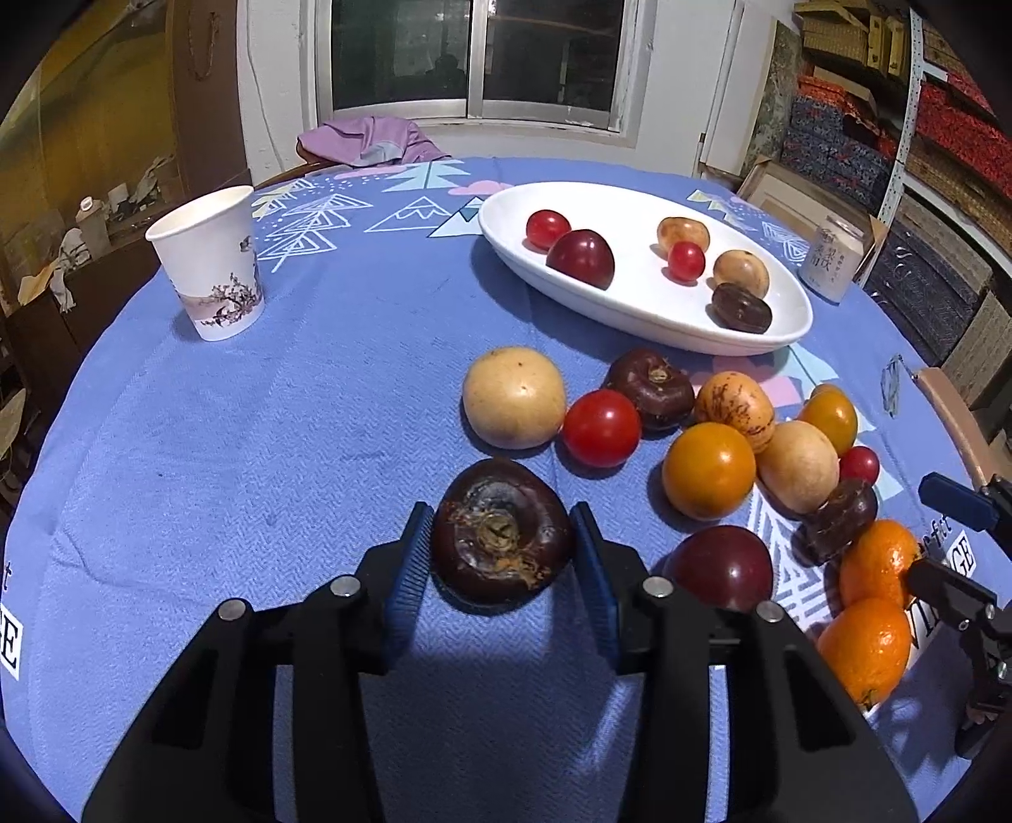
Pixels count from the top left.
After rotating the picture a whole turn, is the paper cup at (205,249) on the right or left of the dark purple-brown fruit at (500,530)? -> Left.
To separate the dark purple-brown fruit at (500,530) from the paper cup at (205,249) by inserting the gripper between them, on which side of the dark purple-brown fruit at (500,530) does it enter in the image, right or left? -> Left.
Taking the top-left corner as the origin, which would have the maximum y pixel coordinate, the dark purple-brown fruit at (500,530) or the paper cup at (205,249)? -> The dark purple-brown fruit.
Suppose you tipped the photo onto its side so its top edge faced right. Which of the red tomato at (602,421) or the paper cup at (205,249) would sit nearer the right edge? -> The paper cup.
